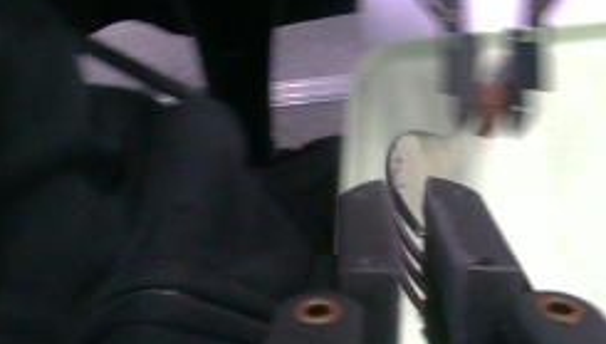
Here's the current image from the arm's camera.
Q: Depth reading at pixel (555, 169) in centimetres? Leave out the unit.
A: 26.2
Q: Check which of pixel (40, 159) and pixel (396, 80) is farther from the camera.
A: pixel (396, 80)
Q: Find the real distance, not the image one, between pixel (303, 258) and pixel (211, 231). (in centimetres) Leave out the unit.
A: 4.8
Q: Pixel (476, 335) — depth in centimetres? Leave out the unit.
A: 7.5
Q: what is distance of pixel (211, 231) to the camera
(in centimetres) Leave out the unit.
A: 25.5
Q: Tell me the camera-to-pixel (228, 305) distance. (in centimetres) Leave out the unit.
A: 22.4
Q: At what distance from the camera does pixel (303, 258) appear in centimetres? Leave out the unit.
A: 27.1
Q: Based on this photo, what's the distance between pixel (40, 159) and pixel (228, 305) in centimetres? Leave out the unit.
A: 11.1
